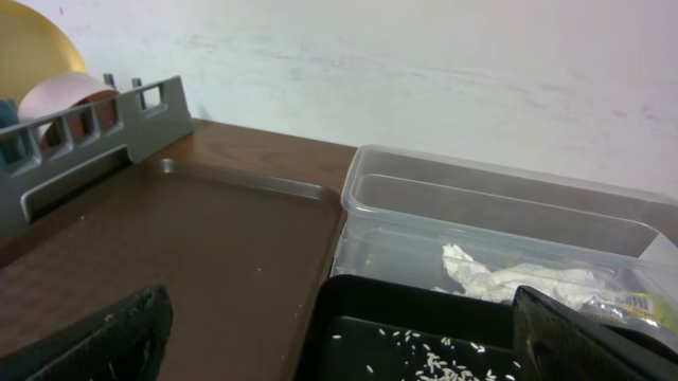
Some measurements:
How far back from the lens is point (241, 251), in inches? around 14.0 inches
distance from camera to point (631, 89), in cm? around 49.4 centimeters
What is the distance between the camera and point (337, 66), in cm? around 57.2 centimeters
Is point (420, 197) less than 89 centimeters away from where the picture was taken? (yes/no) yes
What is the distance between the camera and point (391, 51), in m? around 0.543 meters
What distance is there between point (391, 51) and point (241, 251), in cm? around 38.7 centimeters
